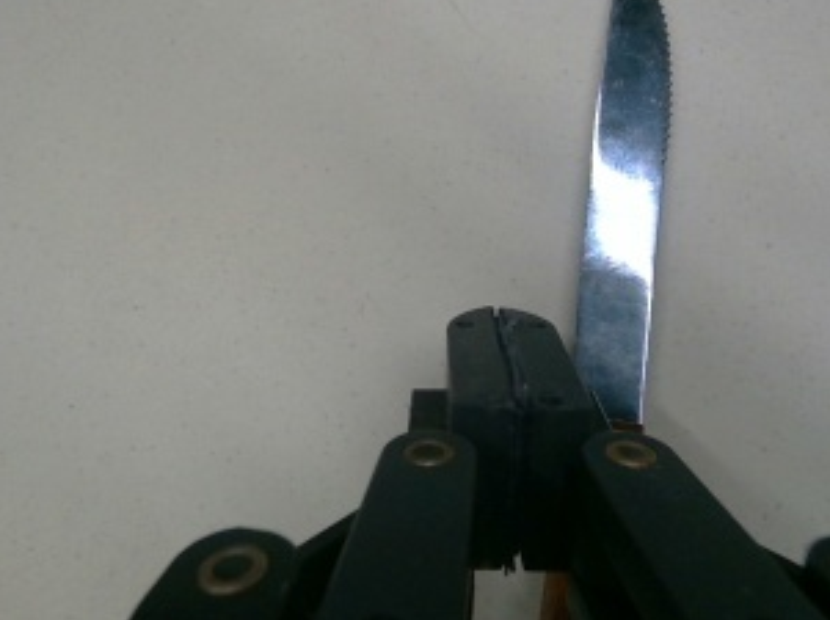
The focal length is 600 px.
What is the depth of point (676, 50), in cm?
13.0
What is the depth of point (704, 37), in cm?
13.0
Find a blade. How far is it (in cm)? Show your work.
Position in the image: (630, 128)
Endpoints: (587, 203), (658, 209)
Size in the image = √((658 − 587)² + (209 − 203)²) = 71 px
Physical size ≈ 1.4 cm
Depth = focal length × physical size ÷ size in the image = 600 × 1.4 ÷ 71 = 11.8 cm
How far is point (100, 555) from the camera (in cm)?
12.0
